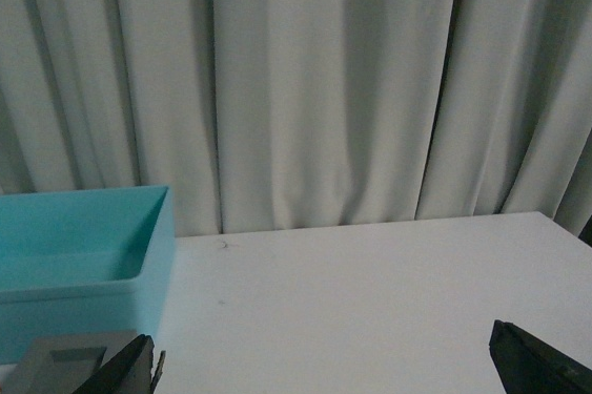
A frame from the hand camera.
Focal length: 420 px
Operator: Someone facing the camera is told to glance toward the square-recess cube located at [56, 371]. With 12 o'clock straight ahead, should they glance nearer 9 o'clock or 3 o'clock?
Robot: 3 o'clock
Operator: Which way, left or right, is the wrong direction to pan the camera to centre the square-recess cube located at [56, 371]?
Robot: right
